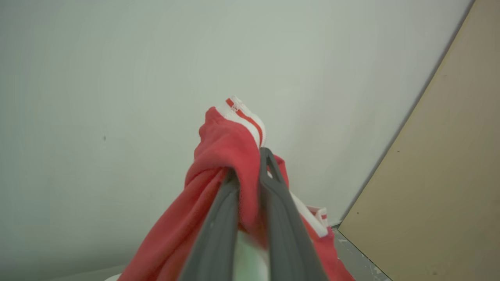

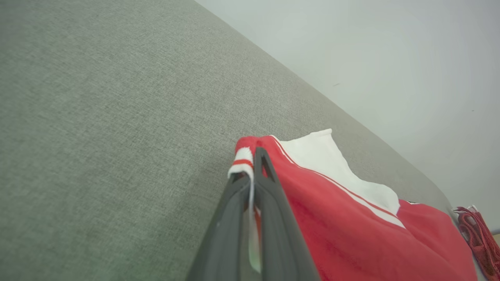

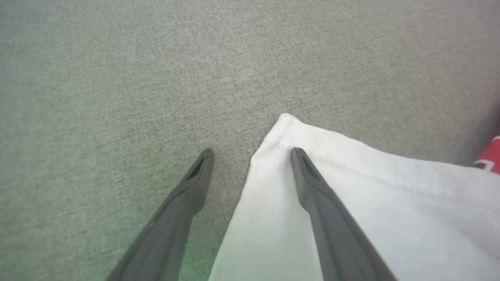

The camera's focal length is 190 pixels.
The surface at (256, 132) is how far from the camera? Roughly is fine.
about 10 cm
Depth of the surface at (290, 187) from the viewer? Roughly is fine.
about 10 cm
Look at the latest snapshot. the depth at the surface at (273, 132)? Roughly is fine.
about 10 cm
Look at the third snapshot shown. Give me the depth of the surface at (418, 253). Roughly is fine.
about 9 cm
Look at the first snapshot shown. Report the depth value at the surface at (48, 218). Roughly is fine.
about 37 cm
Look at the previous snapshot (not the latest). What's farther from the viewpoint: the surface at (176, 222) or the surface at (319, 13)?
the surface at (319, 13)
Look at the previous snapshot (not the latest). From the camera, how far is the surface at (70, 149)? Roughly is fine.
about 11 cm
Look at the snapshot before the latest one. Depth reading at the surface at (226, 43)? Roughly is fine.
about 27 cm
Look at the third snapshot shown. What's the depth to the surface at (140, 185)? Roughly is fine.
about 9 cm
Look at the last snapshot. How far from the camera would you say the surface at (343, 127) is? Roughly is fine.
about 11 cm
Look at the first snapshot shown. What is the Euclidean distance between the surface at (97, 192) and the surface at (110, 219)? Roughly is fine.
about 9 cm
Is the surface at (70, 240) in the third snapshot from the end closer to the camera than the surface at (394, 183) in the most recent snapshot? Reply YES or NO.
NO
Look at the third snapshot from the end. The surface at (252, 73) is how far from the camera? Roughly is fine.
about 44 cm
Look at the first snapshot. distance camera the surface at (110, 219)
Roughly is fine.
about 45 cm
